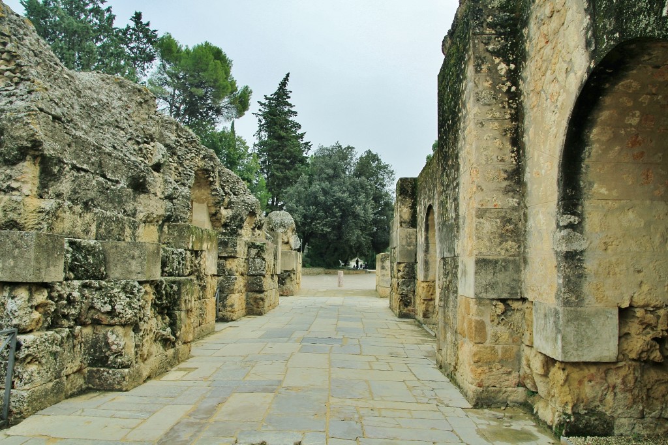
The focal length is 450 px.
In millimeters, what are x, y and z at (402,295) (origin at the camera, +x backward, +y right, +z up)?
(-10422, 1584, -1689)

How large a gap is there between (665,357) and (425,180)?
6593 millimetres

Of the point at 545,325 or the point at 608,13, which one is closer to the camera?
the point at 608,13

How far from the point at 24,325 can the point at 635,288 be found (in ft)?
14.8

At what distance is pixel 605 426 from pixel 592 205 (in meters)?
1.60

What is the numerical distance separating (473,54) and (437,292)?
4.66 meters

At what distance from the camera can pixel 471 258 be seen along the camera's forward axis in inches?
166

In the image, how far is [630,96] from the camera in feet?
10.1

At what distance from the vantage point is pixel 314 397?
161 inches

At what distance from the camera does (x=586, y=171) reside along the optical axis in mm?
3336

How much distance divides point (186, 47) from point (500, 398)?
31746 mm

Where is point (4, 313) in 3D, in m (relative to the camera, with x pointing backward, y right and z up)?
(-3.29, -2.40, -0.66)

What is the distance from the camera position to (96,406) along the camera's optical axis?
3727mm

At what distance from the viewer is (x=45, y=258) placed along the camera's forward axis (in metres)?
3.49

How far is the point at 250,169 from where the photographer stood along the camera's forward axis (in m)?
32.2

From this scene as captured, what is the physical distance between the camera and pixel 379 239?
32812mm

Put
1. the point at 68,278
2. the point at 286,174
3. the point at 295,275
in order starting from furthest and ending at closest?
1. the point at 286,174
2. the point at 295,275
3. the point at 68,278

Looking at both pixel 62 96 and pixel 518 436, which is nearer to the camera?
pixel 518 436

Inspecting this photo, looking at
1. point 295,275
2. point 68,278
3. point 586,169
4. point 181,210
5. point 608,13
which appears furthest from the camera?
point 295,275

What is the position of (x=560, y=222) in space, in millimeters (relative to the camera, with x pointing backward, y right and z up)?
(-3400, 1697, 2)

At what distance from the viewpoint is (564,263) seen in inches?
131

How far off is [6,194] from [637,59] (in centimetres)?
450

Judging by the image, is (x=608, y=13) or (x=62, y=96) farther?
(x=62, y=96)
